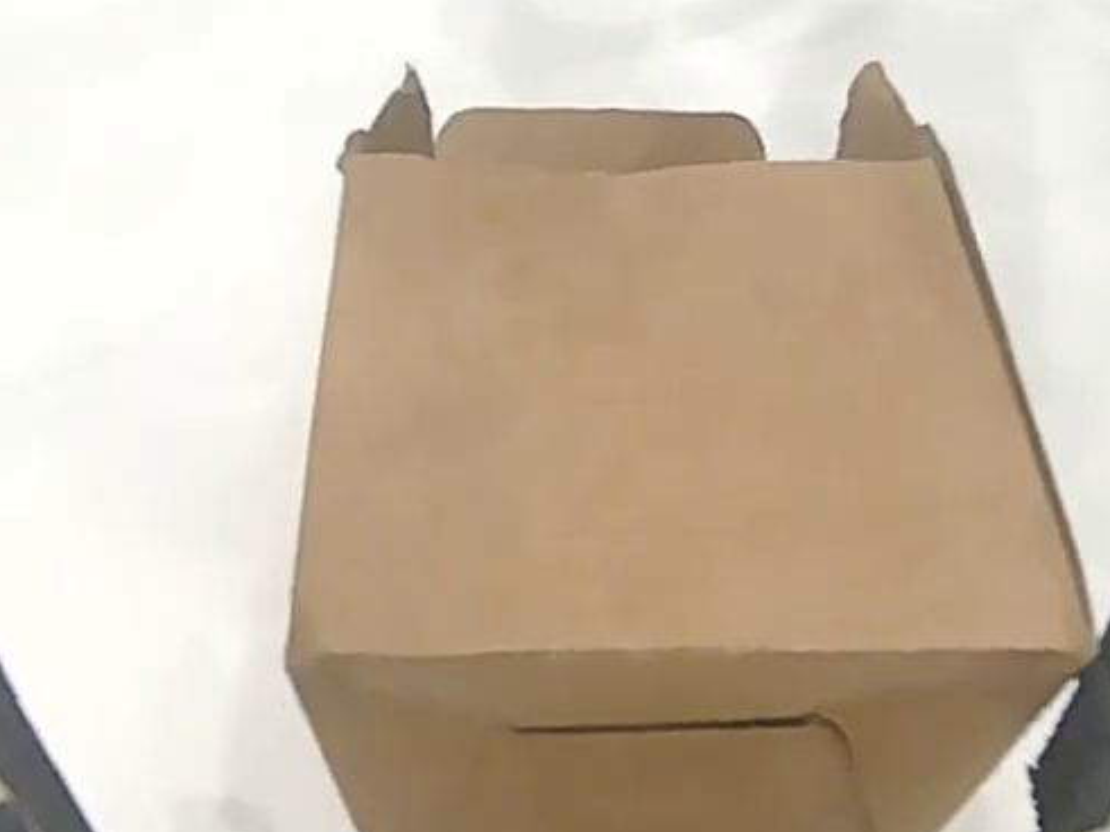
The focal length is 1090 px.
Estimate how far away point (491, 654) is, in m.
0.095
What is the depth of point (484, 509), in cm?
10.0
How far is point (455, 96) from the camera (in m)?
0.289
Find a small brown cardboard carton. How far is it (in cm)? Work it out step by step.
Pixel: (686, 550)
Edge pixels: (305, 489), (1048, 474)
Size in pixels = √((1048 - 305)² + (489 - 474)²) = 743 px
Physical size ≈ 7.8 cm
Distance = focal length × physical size / size in pixels = 1090 × 7.8 / 743 = 11.4 cm
